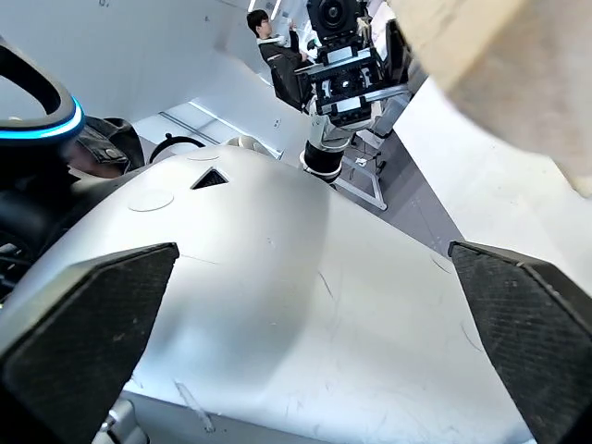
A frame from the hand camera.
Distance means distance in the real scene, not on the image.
Question: Please give distance of the spot at [92, 336] from the spot at [131, 364].
Answer: 2.2 centimetres

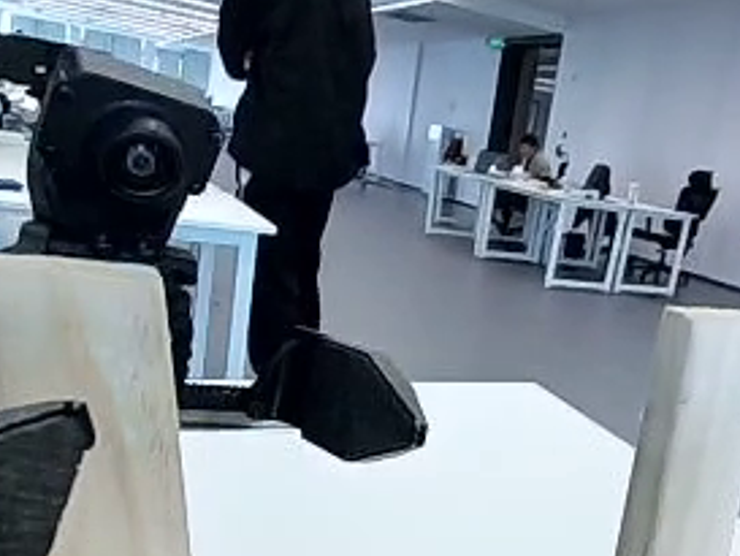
Question: Please give distance of the spot at [136, 177] from the spot at [169, 429].
Answer: 7.8 centimetres

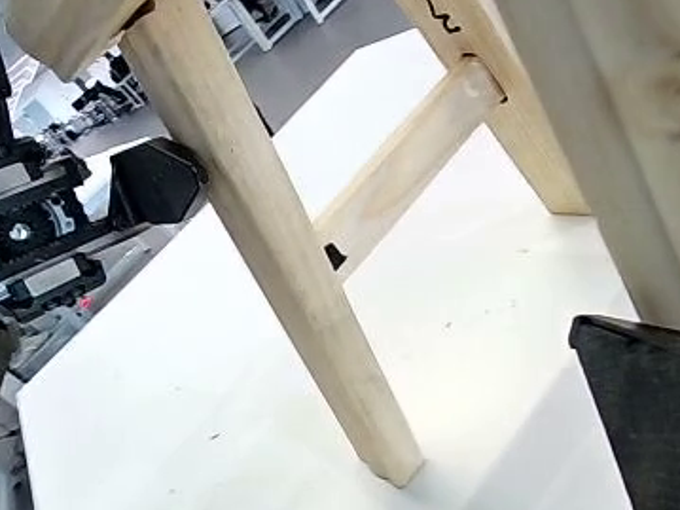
Question: Please give distance of the spot at [578, 334] from the spot at [27, 298].
Answer: 19.7 centimetres

